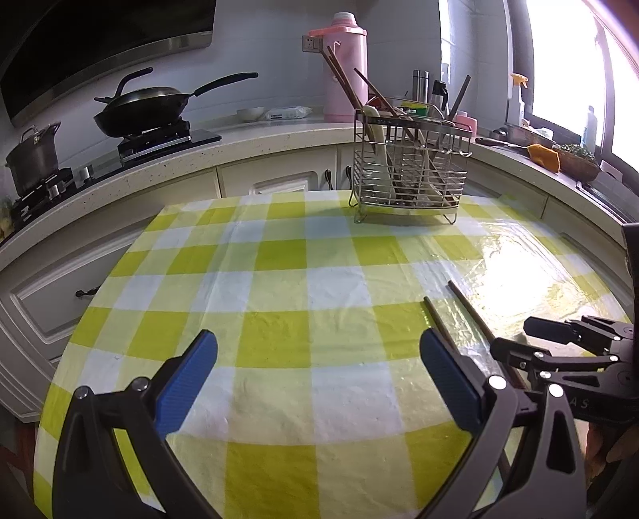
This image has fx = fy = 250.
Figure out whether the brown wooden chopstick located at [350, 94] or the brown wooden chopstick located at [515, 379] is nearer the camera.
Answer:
the brown wooden chopstick located at [515, 379]
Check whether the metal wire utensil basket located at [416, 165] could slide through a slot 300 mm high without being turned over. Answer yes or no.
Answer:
yes
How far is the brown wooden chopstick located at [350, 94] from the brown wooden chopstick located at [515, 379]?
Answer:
about 375 mm
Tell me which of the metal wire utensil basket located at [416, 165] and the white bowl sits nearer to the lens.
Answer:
the metal wire utensil basket
